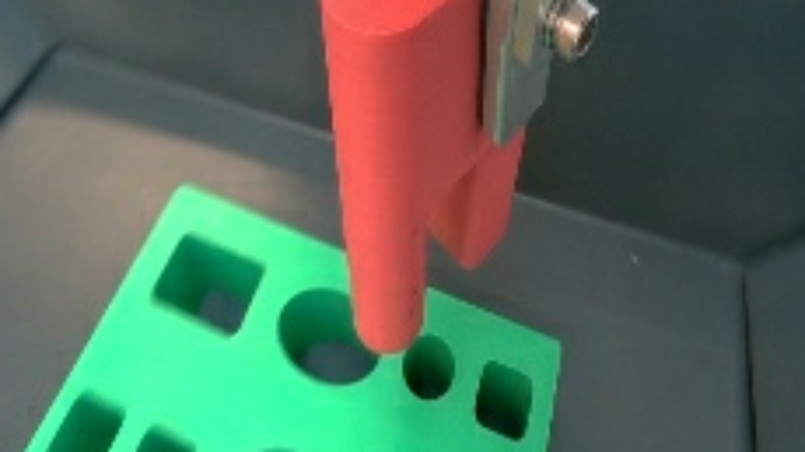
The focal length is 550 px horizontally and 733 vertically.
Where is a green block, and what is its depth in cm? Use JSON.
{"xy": [208, 394], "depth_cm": 26.7}
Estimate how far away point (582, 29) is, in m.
0.112
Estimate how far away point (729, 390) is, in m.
0.334
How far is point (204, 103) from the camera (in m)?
0.418
